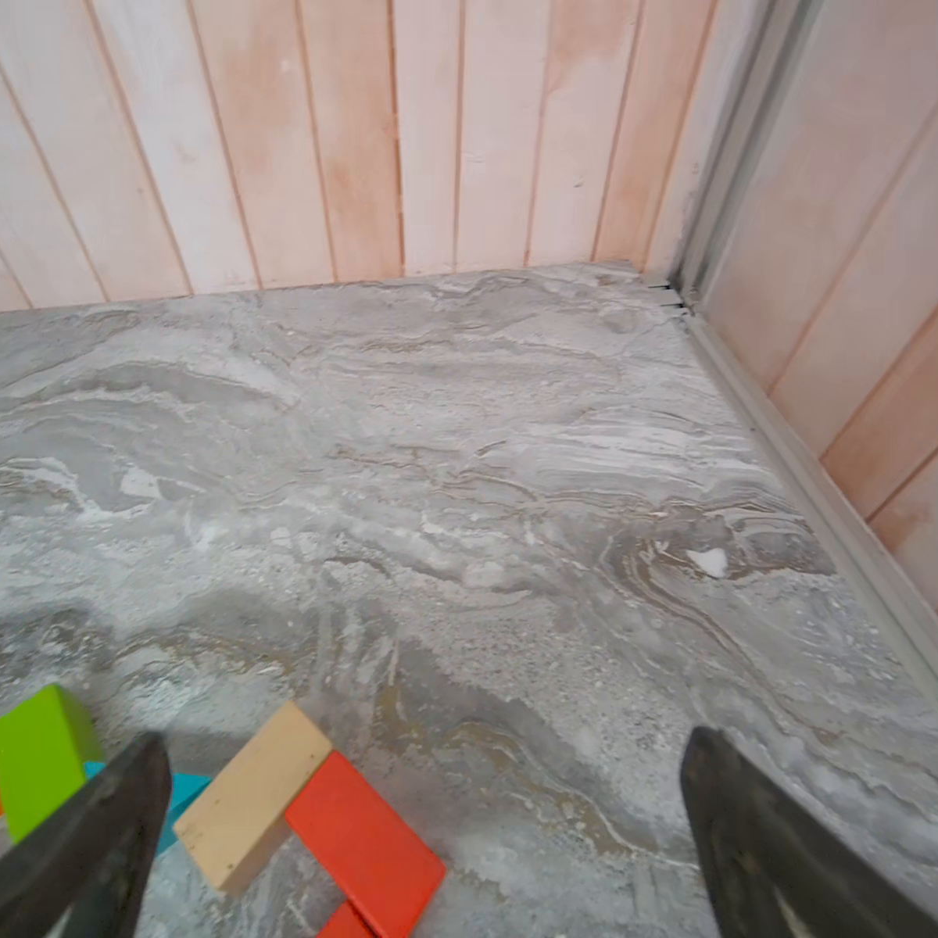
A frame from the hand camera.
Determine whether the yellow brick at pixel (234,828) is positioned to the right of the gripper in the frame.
No.
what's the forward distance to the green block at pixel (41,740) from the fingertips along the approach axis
87 mm.
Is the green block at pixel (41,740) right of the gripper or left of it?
Left.
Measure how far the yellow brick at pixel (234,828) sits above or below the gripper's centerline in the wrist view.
Down by 122 mm.
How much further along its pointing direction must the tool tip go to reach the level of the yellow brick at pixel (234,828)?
60 mm.
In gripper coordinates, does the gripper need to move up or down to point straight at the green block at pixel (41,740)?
Down.
